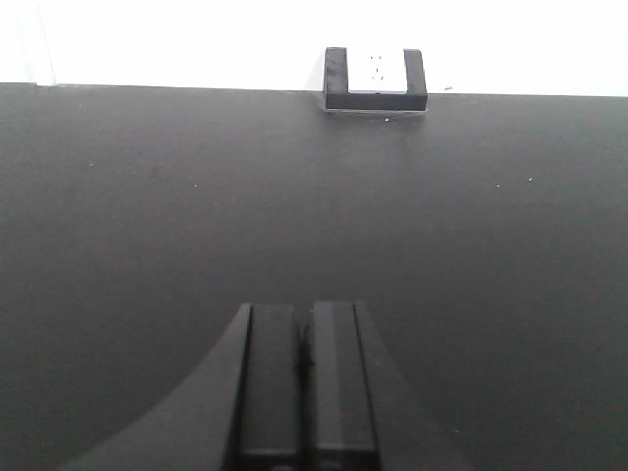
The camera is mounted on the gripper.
Pixel <621, 244> has a depth from the camera of 0.420 metres.
From the viewpoint of this photo, pixel <179, 196> is 0.470 metres away.
Between pixel <205, 361> and pixel <204, 345>, the one that comes first in depth is pixel <205, 361>.
